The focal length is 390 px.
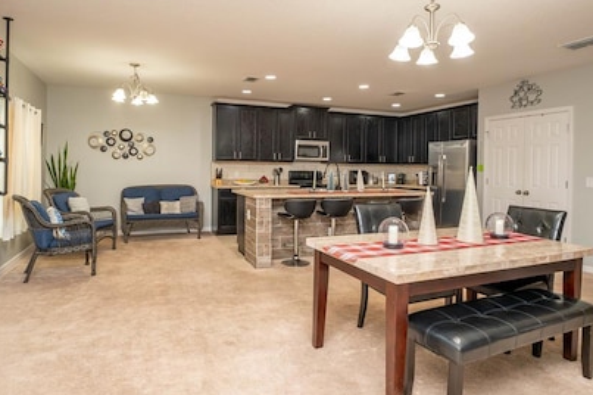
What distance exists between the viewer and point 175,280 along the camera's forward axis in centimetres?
412

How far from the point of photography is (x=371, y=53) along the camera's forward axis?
420 cm

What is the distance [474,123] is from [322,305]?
5.33m

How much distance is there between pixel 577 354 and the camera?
101 inches

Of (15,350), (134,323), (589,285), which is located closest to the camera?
(15,350)

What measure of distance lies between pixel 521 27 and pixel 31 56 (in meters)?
5.18

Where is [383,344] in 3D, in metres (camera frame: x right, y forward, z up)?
(0.59, 2.74, -0.98)

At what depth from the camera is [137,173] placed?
674cm

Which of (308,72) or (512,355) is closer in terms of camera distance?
(512,355)

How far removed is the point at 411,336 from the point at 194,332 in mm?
1591

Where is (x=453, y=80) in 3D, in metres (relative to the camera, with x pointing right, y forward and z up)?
(2.18, 5.35, 1.64)

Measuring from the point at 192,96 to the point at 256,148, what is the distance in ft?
4.92

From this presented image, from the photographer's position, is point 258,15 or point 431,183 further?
point 431,183

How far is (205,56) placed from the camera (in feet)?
14.2

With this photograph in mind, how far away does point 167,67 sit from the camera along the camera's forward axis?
481 cm

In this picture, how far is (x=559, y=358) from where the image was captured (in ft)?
8.48

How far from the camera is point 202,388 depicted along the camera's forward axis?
2.17m

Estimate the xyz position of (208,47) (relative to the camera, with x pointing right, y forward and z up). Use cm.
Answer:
(-93, 400, 159)

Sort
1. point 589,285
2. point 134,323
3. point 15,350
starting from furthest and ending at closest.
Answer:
1. point 589,285
2. point 134,323
3. point 15,350

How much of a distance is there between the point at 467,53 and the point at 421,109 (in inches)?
228

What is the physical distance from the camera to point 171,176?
22.8 feet

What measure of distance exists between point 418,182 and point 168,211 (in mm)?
4836
